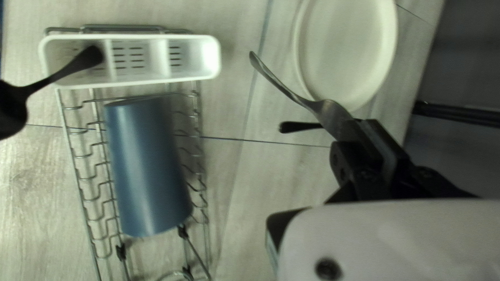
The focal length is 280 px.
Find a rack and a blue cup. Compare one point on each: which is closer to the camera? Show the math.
Rack: at (83, 182), depth ≈ 36.5 cm
Blue cup: at (147, 172), depth ≈ 30.8 cm
Compare the depths: 30.8 < 36.5
Closer: blue cup
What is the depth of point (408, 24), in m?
0.608
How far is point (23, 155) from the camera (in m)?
0.325
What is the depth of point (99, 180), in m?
0.374
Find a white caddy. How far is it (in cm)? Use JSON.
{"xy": [156, 79], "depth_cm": 28.5}
